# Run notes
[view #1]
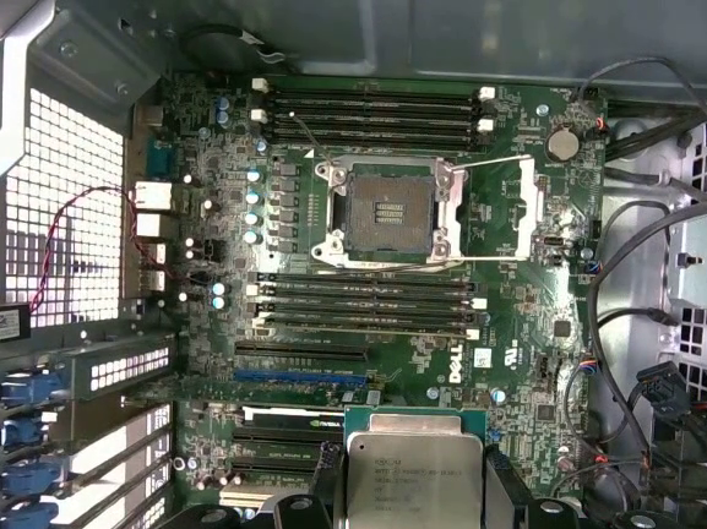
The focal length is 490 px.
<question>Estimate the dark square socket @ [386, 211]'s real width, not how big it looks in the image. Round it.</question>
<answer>6 cm</answer>
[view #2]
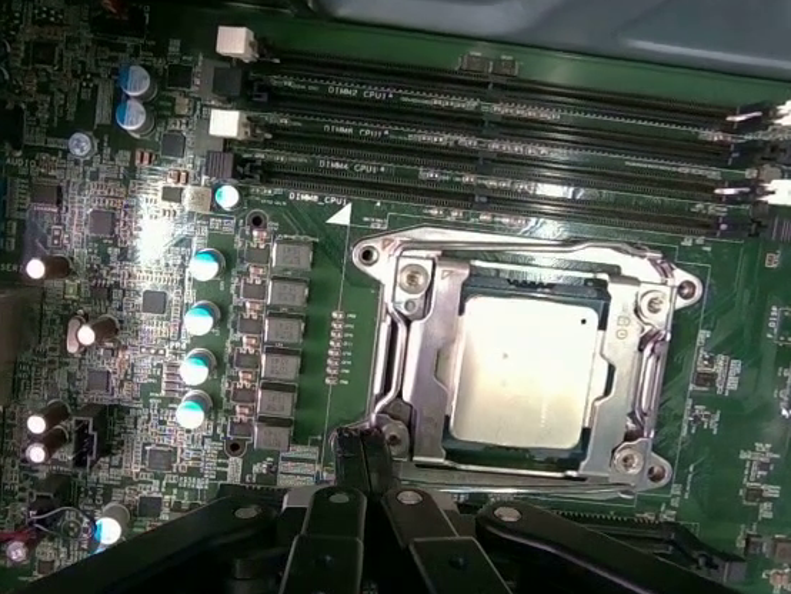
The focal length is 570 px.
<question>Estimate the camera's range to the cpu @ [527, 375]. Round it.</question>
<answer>16 cm</answer>
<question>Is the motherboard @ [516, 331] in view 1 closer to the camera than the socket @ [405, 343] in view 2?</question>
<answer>No</answer>
